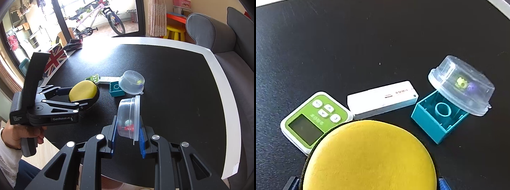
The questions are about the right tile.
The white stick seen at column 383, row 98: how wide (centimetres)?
2.2 centimetres
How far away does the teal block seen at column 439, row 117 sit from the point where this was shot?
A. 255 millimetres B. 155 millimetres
B
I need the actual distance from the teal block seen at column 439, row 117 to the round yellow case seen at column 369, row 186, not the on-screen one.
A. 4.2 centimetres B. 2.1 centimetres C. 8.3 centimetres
C
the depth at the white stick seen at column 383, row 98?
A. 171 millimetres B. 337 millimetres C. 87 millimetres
A
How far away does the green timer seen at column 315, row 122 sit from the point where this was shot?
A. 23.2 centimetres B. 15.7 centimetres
B
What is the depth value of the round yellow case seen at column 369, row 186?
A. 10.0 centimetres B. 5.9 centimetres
A
